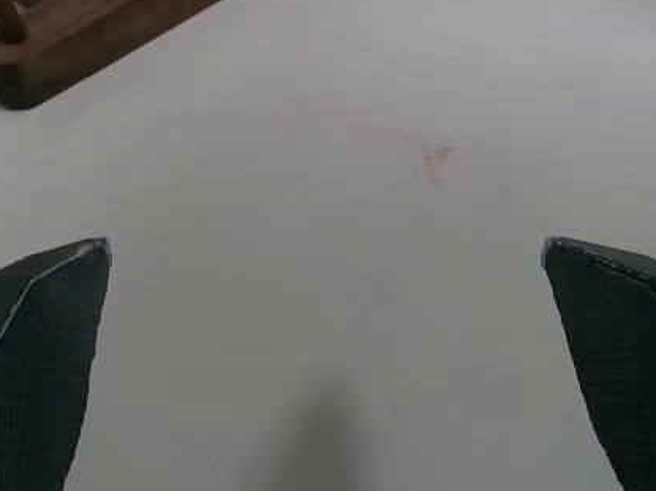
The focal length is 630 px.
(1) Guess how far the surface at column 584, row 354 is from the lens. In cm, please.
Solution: 9.7 cm
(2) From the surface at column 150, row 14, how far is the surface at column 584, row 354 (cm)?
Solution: 18.6 cm
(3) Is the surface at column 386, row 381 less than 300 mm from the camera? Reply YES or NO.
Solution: YES
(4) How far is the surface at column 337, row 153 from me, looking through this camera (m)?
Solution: 0.186 m
